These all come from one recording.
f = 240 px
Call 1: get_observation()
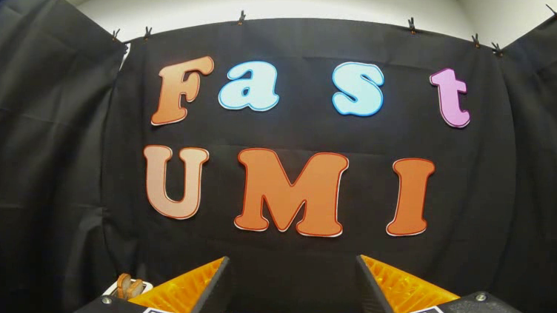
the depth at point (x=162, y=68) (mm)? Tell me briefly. About 923 millimeters from the camera.
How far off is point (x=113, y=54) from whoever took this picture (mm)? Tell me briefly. It's roughly 933 millimeters from the lens.
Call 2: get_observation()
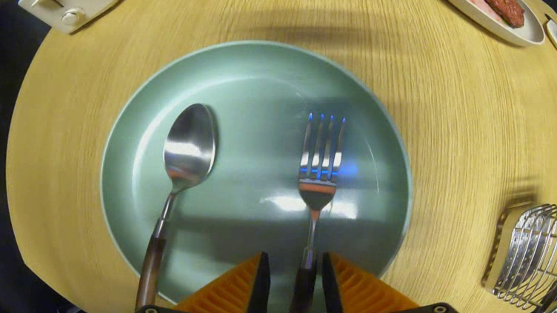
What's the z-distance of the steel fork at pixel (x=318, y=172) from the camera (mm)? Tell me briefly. It's 152 millimeters away.
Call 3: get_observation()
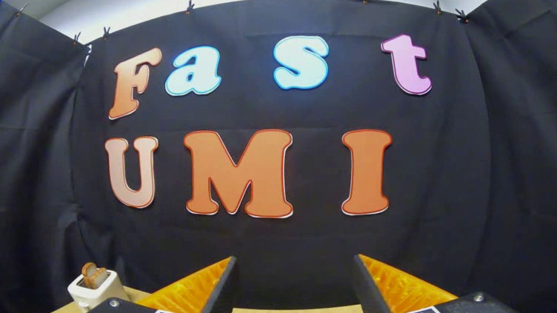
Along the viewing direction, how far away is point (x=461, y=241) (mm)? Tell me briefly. The depth is 668 millimeters.
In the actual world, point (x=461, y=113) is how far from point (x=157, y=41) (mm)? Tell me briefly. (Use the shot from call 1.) About 1394 millimeters apart.
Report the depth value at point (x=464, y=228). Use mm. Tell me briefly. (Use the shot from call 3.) The depth is 669 millimeters.
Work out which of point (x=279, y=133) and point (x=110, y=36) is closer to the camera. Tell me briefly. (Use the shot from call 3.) Point (x=279, y=133) is nearer the lens.
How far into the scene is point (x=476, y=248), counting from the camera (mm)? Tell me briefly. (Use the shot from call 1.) About 640 millimeters from the camera.
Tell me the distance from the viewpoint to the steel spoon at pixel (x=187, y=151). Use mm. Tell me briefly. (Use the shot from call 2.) Somewhere near 160 millimeters.
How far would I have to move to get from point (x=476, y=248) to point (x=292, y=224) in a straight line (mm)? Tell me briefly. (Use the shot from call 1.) The distance is about 745 millimeters.
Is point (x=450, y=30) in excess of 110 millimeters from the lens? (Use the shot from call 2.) Yes.
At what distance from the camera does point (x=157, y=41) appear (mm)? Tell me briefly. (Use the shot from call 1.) Around 960 millimeters.
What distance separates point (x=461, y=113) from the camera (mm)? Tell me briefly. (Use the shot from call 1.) 715 millimeters or so.
